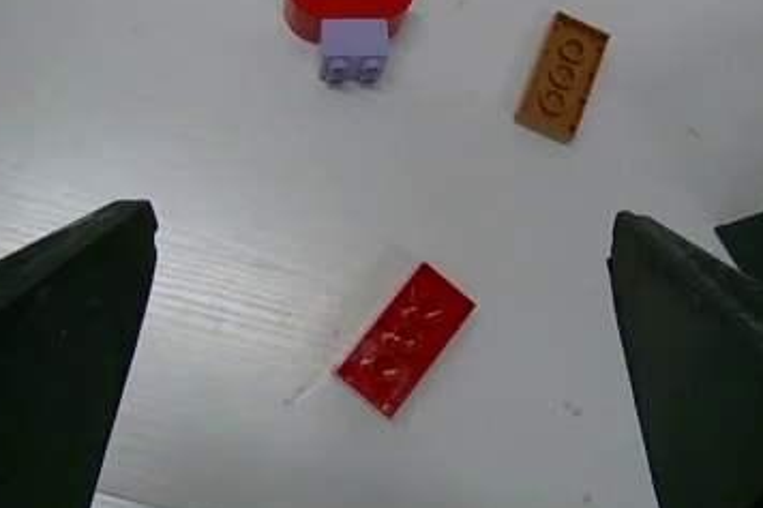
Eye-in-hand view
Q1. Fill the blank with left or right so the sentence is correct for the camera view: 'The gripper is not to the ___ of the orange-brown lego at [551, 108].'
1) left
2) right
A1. 2

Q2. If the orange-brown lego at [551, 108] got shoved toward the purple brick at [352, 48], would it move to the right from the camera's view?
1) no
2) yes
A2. 1

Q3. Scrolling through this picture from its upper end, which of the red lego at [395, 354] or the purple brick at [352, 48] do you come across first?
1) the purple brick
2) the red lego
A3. 1

